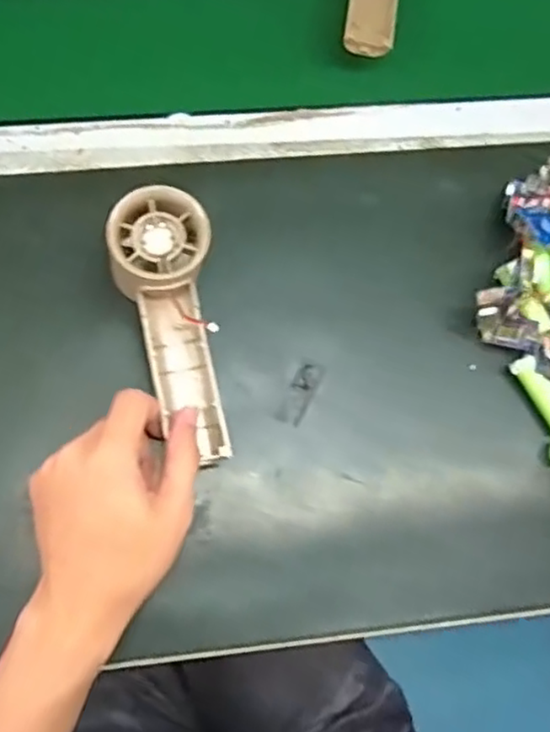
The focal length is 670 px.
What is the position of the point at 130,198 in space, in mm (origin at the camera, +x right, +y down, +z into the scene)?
(-83, -96, 367)

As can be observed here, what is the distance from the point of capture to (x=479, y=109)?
0.497 m

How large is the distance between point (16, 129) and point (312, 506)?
1.036 ft

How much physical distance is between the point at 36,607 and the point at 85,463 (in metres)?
0.079

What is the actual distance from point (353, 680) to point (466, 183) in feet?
1.218

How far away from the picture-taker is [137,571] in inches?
12.74

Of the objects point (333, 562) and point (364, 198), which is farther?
point (364, 198)

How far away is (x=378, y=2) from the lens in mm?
480

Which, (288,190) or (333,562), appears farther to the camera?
(288,190)

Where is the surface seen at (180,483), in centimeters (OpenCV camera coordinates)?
(-5.1, 6.0, 34.6)

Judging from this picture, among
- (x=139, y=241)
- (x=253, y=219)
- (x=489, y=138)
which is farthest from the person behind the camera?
(x=489, y=138)

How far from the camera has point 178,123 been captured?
455mm

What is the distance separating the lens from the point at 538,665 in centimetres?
122.3

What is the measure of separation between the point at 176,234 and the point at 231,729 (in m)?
0.370

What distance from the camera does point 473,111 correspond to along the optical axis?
1.622ft

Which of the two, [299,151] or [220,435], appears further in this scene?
[299,151]

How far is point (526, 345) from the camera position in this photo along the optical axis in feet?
1.450

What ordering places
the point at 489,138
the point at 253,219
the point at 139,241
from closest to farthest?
1. the point at 139,241
2. the point at 253,219
3. the point at 489,138

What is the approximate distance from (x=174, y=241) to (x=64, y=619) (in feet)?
0.688

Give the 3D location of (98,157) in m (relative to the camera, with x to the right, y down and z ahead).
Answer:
(-0.121, -0.143, 0.436)

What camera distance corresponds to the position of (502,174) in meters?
0.490

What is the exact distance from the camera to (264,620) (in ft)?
1.269

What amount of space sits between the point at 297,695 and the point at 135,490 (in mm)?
277
